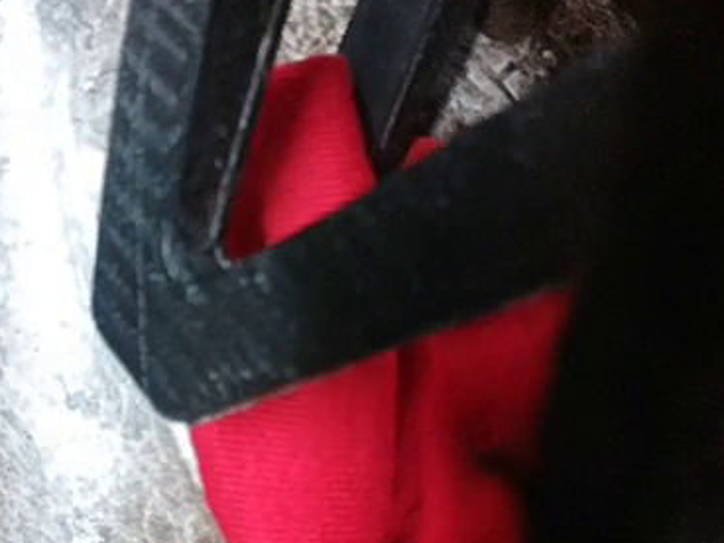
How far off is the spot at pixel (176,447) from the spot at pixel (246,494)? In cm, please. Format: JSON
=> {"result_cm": 2.8}
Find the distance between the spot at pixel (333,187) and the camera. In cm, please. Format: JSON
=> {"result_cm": 7.0}
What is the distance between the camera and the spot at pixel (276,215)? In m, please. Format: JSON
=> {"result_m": 0.067}
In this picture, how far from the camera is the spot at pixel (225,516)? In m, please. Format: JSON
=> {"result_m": 0.067}
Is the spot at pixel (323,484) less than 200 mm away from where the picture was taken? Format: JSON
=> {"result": true}
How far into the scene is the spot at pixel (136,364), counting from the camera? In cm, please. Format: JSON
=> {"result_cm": 6.2}
